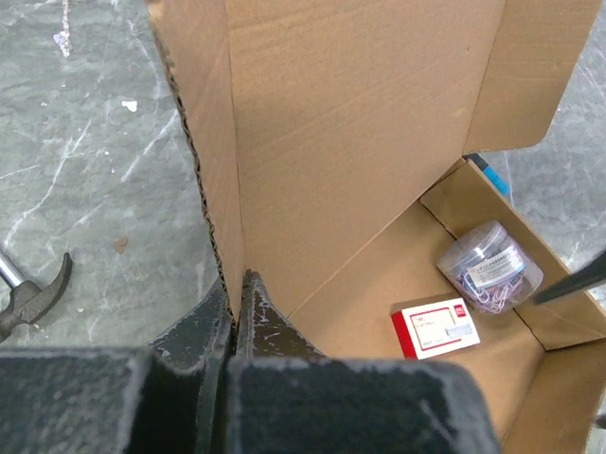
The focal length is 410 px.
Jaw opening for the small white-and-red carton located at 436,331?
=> Approx. 3.6 centimeters
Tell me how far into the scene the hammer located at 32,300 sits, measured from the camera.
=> Approx. 24.3 centimeters
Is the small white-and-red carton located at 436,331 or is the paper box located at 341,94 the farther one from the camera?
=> The small white-and-red carton
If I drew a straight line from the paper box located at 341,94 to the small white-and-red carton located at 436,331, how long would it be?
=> Approx. 21.5 centimeters
